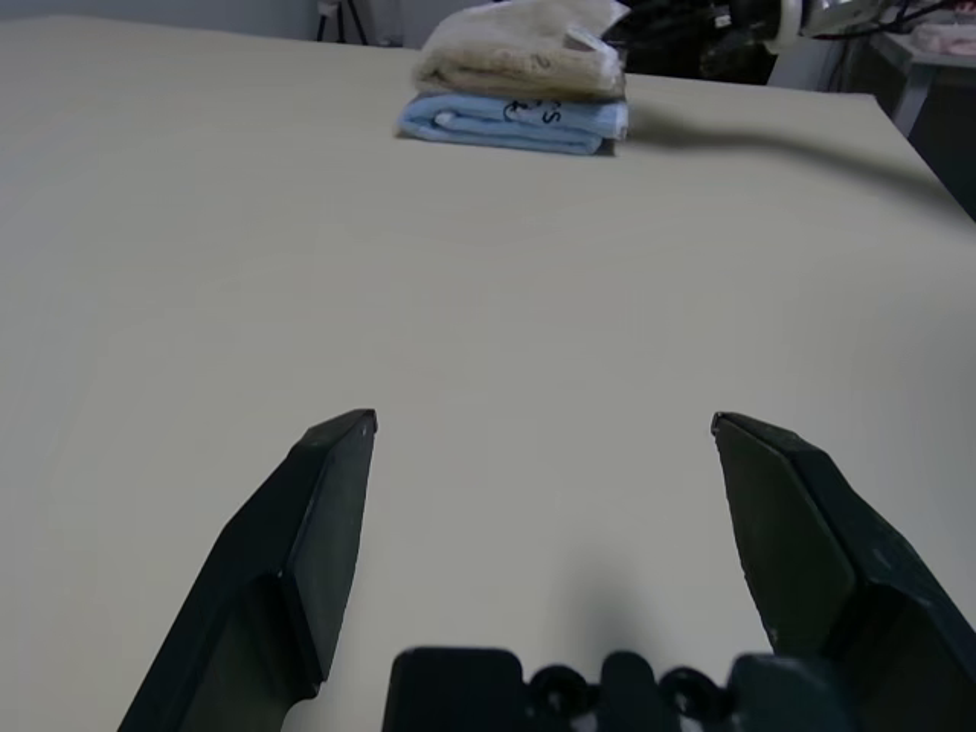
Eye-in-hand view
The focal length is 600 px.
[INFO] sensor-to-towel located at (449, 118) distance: 49.4cm.
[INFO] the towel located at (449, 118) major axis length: 18.7cm.
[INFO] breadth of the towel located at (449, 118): 3.5cm.
